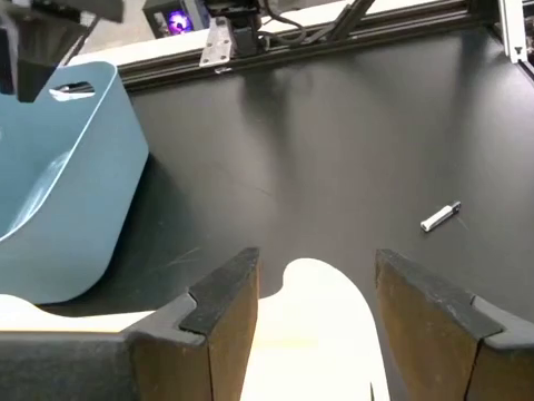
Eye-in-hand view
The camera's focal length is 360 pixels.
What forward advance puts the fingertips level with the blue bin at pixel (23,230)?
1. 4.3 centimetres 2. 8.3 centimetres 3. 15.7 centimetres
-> 3. 15.7 centimetres
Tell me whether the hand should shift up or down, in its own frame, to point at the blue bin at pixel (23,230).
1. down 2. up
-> 1. down
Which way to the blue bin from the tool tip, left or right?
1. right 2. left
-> 2. left
